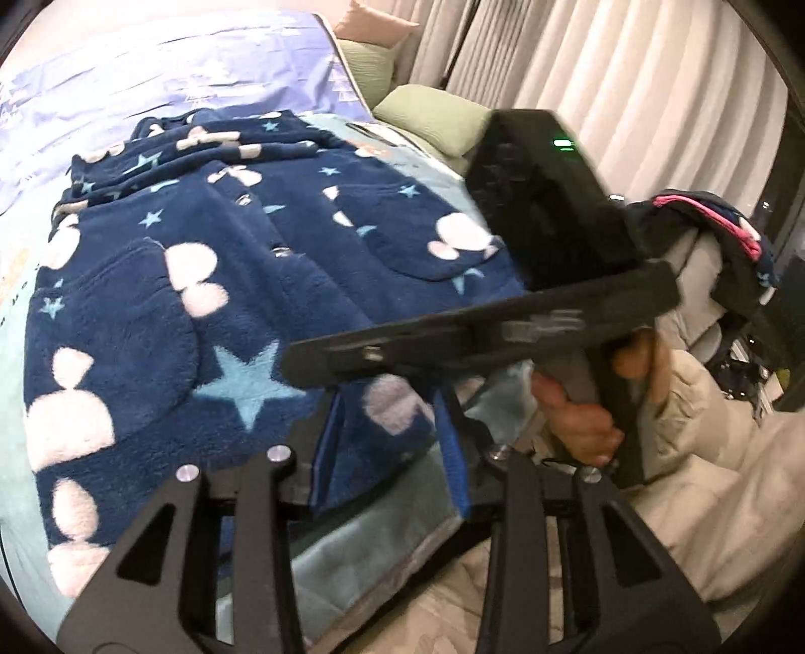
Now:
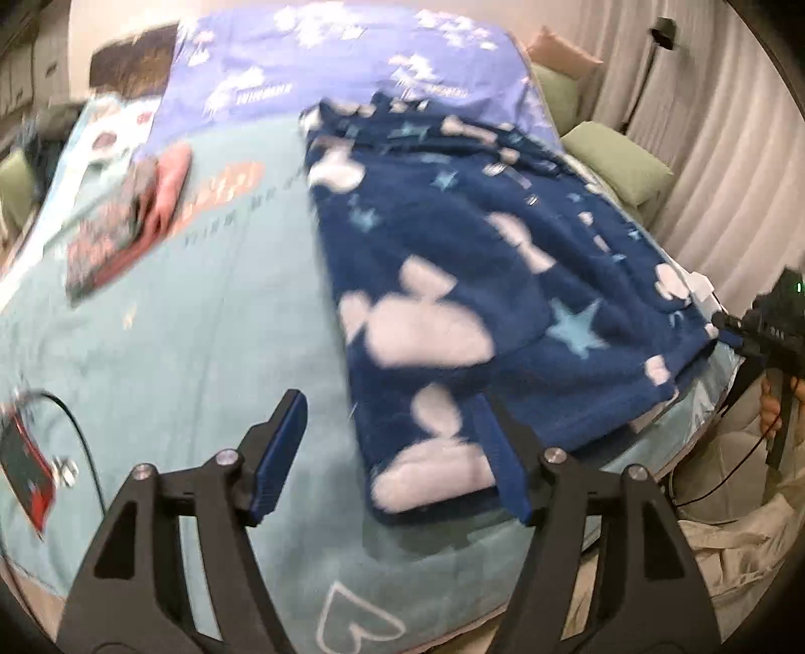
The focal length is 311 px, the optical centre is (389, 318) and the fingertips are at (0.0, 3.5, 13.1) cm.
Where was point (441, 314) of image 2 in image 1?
[71, 406]
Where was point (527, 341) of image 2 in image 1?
[157, 414]
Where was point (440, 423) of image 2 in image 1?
[74, 524]
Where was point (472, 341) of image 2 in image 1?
[93, 430]
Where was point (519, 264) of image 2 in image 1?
[175, 313]
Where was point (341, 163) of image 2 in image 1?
[64, 235]
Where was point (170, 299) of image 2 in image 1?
out of view
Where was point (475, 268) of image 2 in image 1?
[121, 336]
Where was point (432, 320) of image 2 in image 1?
[63, 415]
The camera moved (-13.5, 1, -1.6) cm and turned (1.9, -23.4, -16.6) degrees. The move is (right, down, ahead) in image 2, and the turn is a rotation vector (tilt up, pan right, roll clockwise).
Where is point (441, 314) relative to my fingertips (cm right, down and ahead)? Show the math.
Match in image 1: (71, 406)
Lens distortion: too large to triangulate
Depth by eye ~ 15.7 cm
Right of the camera = (x - centre x) * depth / focal length = (441 - 389) * 15.7 / 311 = 2.6 cm
Down from the camera = (y - centre y) * depth / focal length = (314 - 318) * 15.7 / 311 = -0.2 cm
Offset = (right, down, depth) - fingertips = (2.6, -0.2, 15.7) - (0.0, 3.5, 13.1) = (2.6, -3.7, 2.6) cm
Is that point where the fingertips would close? no
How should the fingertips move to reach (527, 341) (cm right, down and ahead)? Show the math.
Match in image 1: (157, 414)
Lens distortion: too large to triangulate
Depth by eye ~ 16.0 cm
Right of the camera ~ 7.6 cm
Down from the camera ~ 1.3 cm
Offset = (right, down, depth) - fingertips = (7.6, 1.3, 16.0) - (0.0, 3.5, 13.1) = (7.6, -2.2, 2.9) cm
Is that point where the fingertips would close? no
